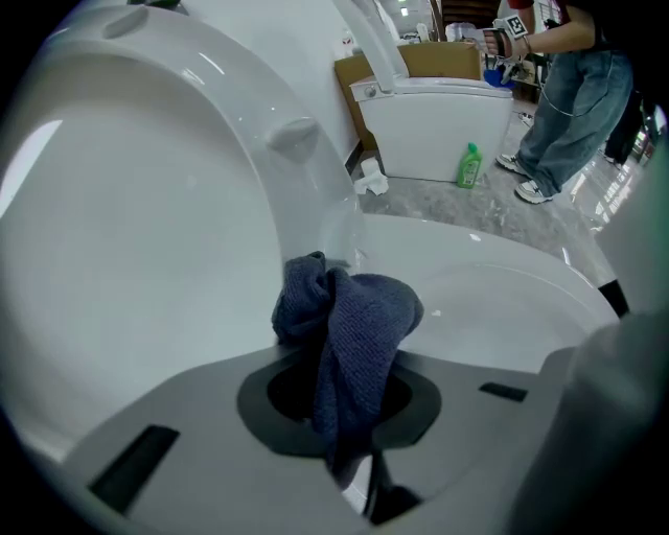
### is the cloth near (350, 325) closer than 11 centimetres to the camera
Yes

### Camera distance of point (373, 200) (centimetres)?
75.7 centimetres

### Report the depth value at point (428, 173). Measure in centimetres.
65.8 centimetres

### Could you figure out which of point (391, 126) and point (332, 140) is farther away?
Point (332, 140)

### Camera-to-point (395, 163) range (centimetres)?
69.6 centimetres

### How far do you reckon point (355, 179) is from the cloth near (350, 325) (centimetres)?
97.1 centimetres

### Is point (418, 214) less than 90 centimetres away from where the picture was taken?
Yes

